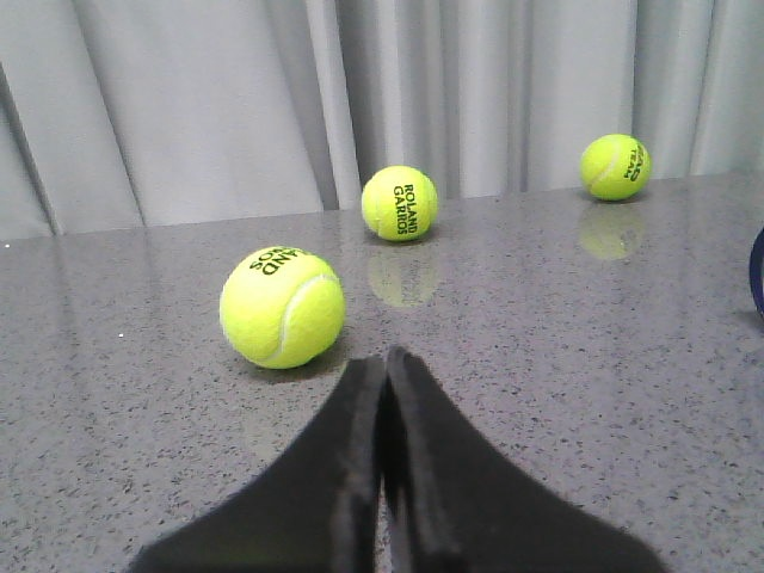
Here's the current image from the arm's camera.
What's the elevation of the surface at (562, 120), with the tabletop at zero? It's 2.8 inches up.
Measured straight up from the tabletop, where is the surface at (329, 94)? It's 4.9 inches up.
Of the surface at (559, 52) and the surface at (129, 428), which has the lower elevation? It's the surface at (129, 428).
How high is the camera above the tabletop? It's 6.6 inches up.
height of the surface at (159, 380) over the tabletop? It's 0.0 inches up.
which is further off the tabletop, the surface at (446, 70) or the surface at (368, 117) It's the surface at (446, 70).
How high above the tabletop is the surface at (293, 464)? It's 4.6 inches up.
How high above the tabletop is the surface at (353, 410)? Its height is 4.5 inches.
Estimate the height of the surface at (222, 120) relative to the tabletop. It's 4.2 inches up.
